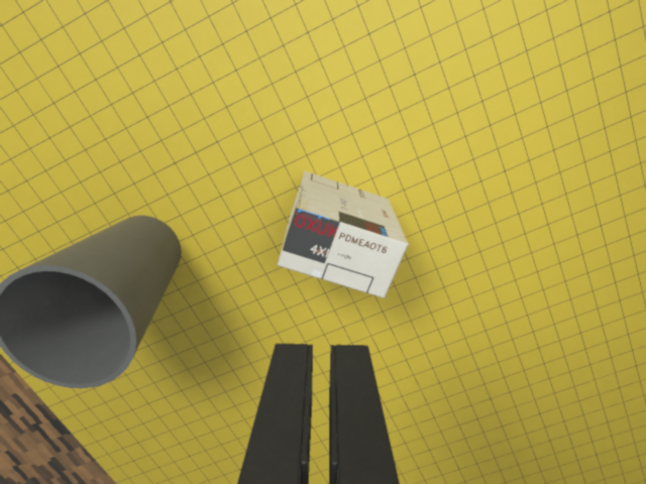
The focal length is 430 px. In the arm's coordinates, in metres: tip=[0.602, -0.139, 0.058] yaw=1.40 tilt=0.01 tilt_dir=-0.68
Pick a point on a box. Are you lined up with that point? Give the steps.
Box: at (343, 236)
Going straight down, the gripper lands at: (324, 220)
Error right in the image ≈ 0.011 m
Error up in the image ≈ -0.008 m
Image right, in the arm's axes = (cos(yaw), sin(yaw)) = (cos(1.40), sin(1.40)) = (0.170, 0.985)
Image up, in the arm's axes = (-sin(yaw), cos(yaw)) = (-0.985, 0.170)
Move = error right × image right + error up × image up = 0.011 × (0.170, 0.985) + (-0.008) × (-0.985, 0.170) = (0.010, 0.009) m
New position = tip + move = (0.602, -0.139) + (0.010, 0.009) = (0.612, -0.130) m
Length of the move = √(0.010² + 0.009²) = 0.013 m
Lined up (within 0.02 m)? 0.013 < 0.02, so yes
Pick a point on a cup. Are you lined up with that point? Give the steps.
Cup: at (81, 317)
Going straight down, the gripper lands at: (324, 220)
Error right in the image ≈ -0.151 m
Error up in the image ≈ -0.075 m
Image right, in the arm's axes = (cos(yaw), sin(yaw)) = (cos(1.40), sin(1.40)) = (0.170, 0.985)
Image up, in the arm's axes = (-sin(yaw), cos(yaw)) = (-0.985, 0.170)
Move = error right × image right + error up × image up = -0.151 × (0.170, 0.985) + (-0.075) × (-0.985, 0.170) = (0.048, -0.161) m
New position = tip + move = (0.602, -0.139) + (0.048, -0.161) = (0.650, -0.300) m
Length of the move = √(0.048² + (-0.161)²) = 0.168 m
Lined up (within 0.02 m)? 0.168 ≥ 0.02, so no
